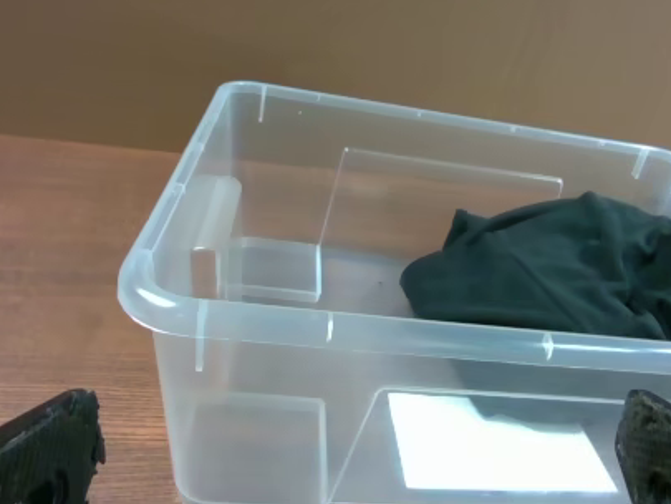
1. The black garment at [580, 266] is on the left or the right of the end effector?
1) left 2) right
2
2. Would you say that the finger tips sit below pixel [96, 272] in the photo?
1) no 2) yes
2
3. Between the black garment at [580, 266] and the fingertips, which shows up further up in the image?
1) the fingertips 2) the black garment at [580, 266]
2
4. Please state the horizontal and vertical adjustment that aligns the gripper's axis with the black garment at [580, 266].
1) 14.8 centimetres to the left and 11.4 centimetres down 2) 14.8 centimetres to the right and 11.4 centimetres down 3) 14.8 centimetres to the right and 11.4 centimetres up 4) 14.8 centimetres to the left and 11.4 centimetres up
2
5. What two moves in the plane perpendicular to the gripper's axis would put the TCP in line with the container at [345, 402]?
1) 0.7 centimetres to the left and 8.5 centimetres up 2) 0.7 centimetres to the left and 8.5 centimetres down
2
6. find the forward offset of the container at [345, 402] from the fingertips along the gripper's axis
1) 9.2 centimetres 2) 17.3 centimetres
1
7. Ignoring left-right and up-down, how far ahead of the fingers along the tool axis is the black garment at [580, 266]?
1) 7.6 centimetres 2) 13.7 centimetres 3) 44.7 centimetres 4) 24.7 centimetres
4
